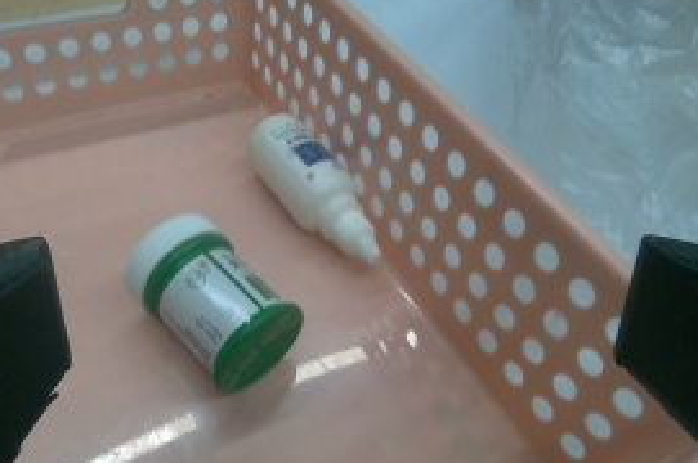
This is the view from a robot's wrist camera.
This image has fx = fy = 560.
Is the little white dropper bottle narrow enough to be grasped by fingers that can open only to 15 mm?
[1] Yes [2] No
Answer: [2] No
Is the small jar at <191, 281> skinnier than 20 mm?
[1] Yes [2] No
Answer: [2] No
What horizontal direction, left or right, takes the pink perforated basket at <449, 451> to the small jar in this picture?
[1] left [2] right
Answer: [1] left
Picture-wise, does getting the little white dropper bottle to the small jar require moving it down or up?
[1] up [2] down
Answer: [2] down
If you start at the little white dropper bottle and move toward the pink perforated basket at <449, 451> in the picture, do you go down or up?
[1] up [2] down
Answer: [2] down
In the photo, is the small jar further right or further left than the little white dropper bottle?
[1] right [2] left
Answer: [2] left
